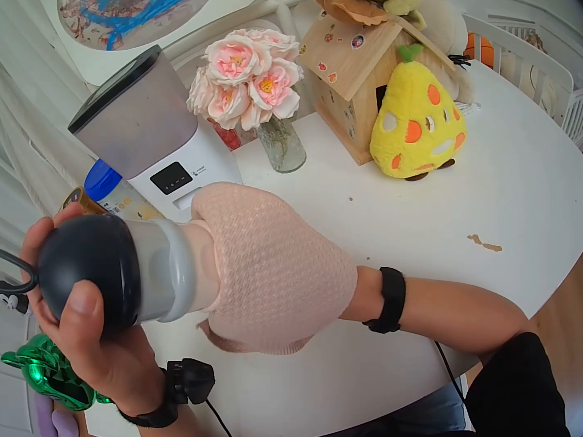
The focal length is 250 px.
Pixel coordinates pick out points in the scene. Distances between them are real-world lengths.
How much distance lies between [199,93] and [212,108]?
0.103 ft

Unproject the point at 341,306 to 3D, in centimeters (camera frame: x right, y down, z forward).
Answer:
(4.6, 7.9, 21.4)

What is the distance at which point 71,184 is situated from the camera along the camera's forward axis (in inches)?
23.90

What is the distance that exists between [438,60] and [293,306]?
0.446 metres

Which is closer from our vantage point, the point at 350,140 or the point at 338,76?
the point at 338,76

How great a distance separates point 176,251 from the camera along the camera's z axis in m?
0.141

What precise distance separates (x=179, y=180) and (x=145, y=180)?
6.0 centimetres

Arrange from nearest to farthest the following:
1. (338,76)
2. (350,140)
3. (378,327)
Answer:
1. (378,327)
2. (338,76)
3. (350,140)

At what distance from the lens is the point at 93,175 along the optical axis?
0.395 meters

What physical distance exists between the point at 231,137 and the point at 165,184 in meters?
0.331

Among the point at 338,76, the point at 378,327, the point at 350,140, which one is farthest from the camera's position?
the point at 350,140

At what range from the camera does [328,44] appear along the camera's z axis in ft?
1.191

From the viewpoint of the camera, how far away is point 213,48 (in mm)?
270

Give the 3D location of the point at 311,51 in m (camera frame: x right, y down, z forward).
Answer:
(0.048, -0.320, 0.404)

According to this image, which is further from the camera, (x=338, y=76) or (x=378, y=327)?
(x=338, y=76)

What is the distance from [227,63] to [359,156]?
0.283 metres

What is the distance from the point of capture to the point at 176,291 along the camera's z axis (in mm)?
137

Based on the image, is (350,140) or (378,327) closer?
(378,327)

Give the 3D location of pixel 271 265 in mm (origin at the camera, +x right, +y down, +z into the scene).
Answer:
(-15, 35, 183)

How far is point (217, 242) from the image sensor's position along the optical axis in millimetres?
168

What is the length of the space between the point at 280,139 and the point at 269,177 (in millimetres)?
88

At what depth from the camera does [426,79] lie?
287 millimetres

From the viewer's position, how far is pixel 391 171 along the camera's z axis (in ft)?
1.236
